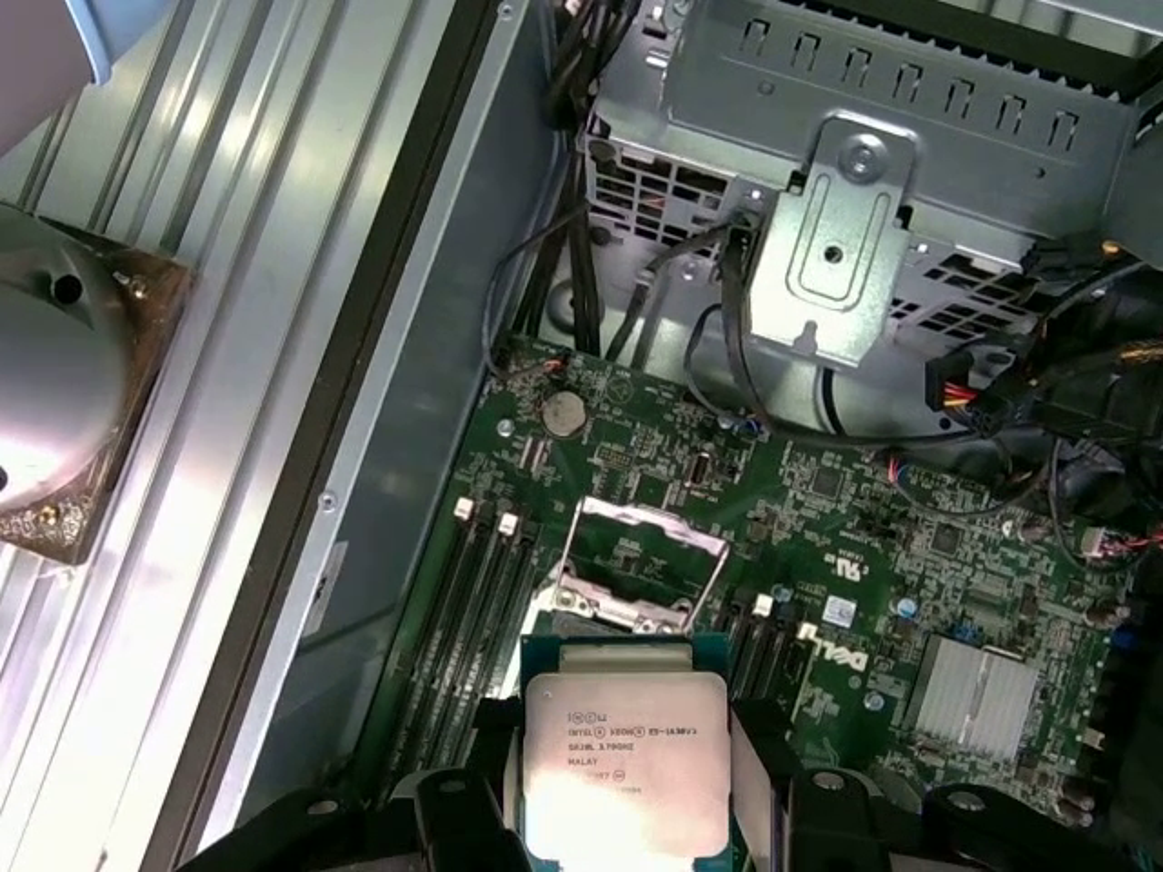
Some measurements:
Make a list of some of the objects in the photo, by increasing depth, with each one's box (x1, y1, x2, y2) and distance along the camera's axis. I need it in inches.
- gray rounded metal part: [949, 790, 987, 812]; 4.0 in
- gray rounded metal part: [812, 772, 845, 792]; 4.2 in
- black cable bundle: [545, 0, 640, 133]; 9.5 in
- metal drive bracket: [749, 118, 916, 367]; 9.9 in
- gray rounded metal part: [840, 133, 889, 185]; 10.0 in
- gray rounded metal part: [0, 207, 131, 510]; 12.4 in
- green motherboard: [371, 340, 1125, 814]; 12.5 in
- black RAM slot: [389, 507, 492, 781]; 12.6 in
- black RAM slot: [420, 536, 520, 770]; 12.7 in
- metal drive bracket: [552, 496, 731, 634]; 12.8 in
- gray rounded metal part: [542, 391, 587, 438]; 12.8 in
- black cable bundle: [569, 162, 601, 356]; 13.6 in
- gray rounded metal part: [545, 280, 605, 332]; 13.8 in

